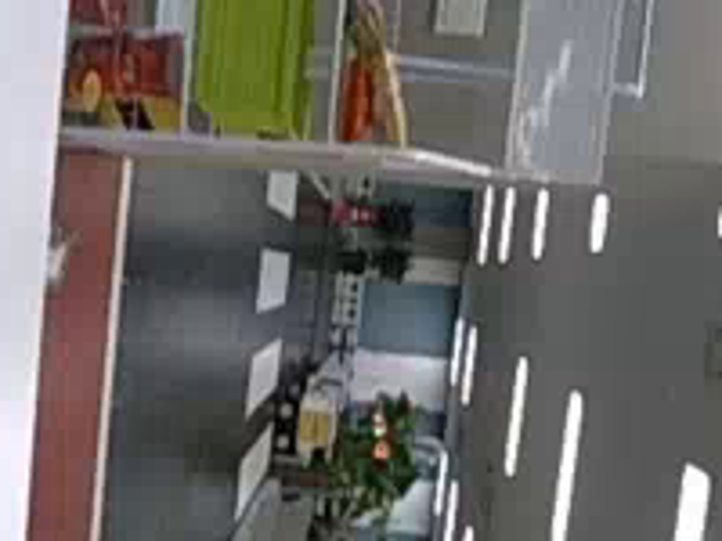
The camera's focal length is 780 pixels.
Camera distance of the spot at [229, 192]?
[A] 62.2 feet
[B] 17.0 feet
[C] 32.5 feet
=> B
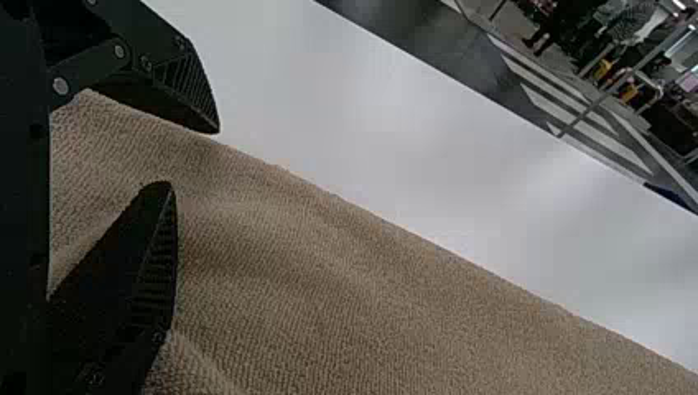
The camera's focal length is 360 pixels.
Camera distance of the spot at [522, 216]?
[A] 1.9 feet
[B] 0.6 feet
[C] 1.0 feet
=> C
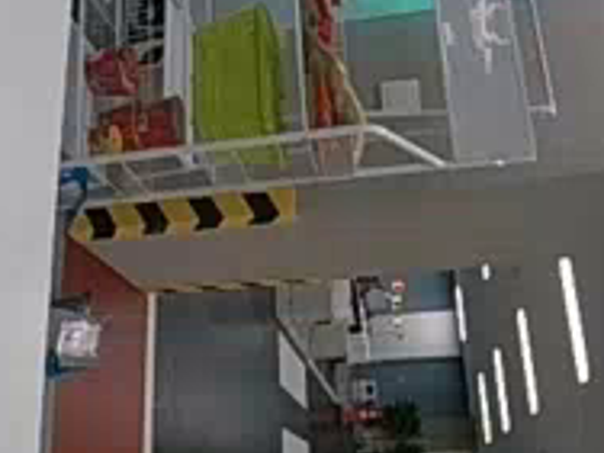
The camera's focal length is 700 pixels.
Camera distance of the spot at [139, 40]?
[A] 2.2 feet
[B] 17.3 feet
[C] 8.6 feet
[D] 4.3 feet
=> C
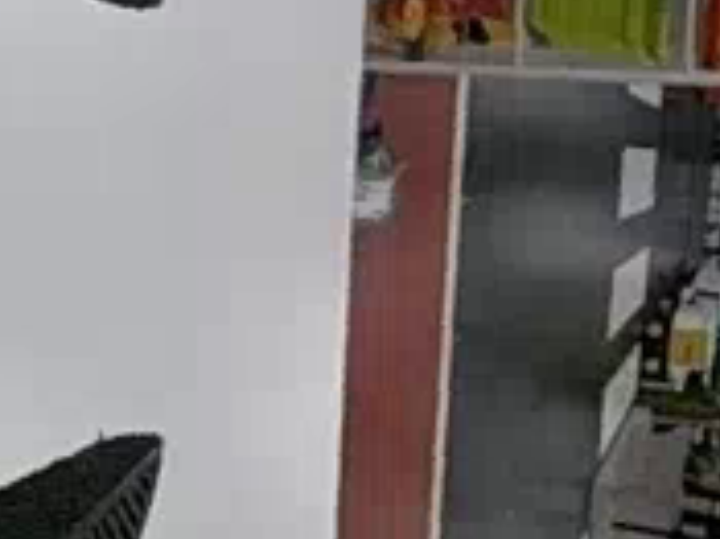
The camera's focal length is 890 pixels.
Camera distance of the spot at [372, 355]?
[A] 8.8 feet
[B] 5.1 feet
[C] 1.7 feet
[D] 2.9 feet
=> A
